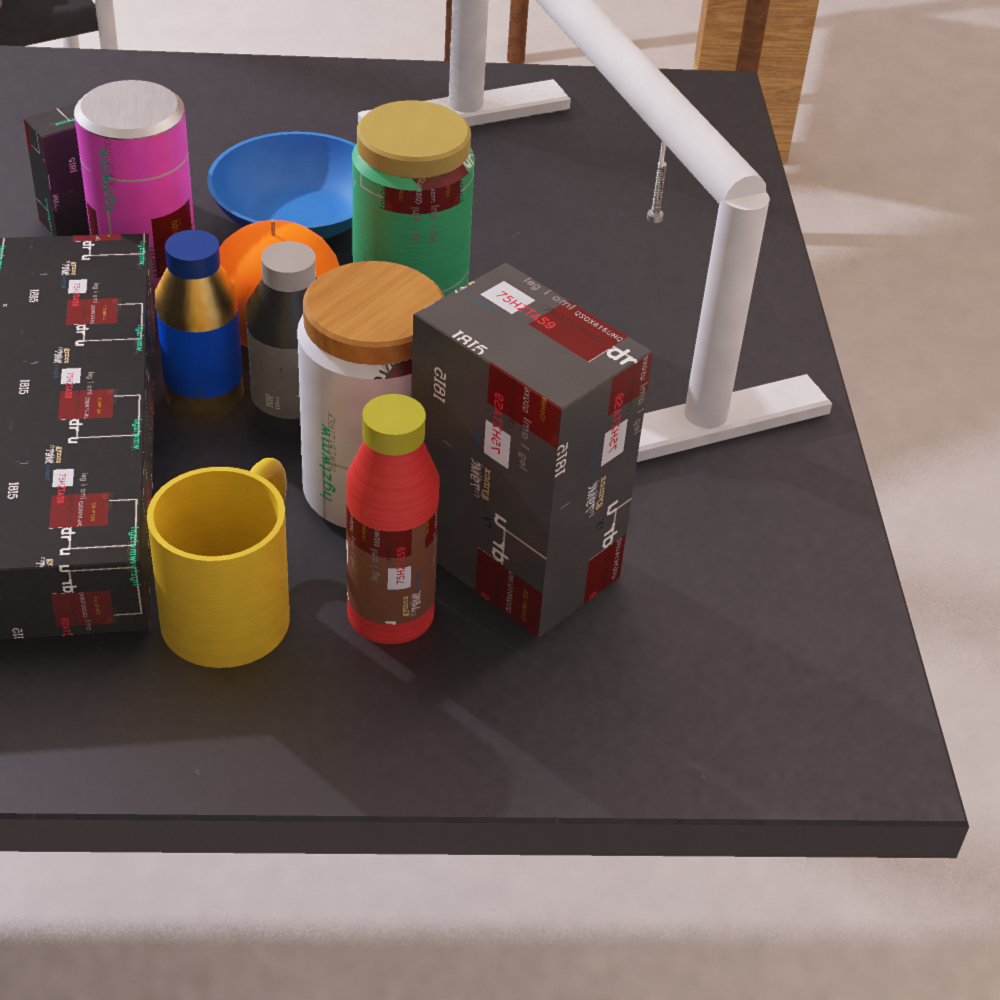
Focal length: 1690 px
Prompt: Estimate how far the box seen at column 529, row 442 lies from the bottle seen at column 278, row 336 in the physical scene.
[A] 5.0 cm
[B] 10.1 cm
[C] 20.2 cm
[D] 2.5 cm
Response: [C] 20.2 cm

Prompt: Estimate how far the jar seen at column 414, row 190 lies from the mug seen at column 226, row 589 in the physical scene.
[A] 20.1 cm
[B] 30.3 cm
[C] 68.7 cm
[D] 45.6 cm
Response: [B] 30.3 cm

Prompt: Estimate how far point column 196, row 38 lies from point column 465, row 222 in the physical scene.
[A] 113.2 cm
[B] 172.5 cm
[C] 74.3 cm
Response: [B] 172.5 cm

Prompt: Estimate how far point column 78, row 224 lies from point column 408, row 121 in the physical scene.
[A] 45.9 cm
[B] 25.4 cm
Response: [B] 25.4 cm

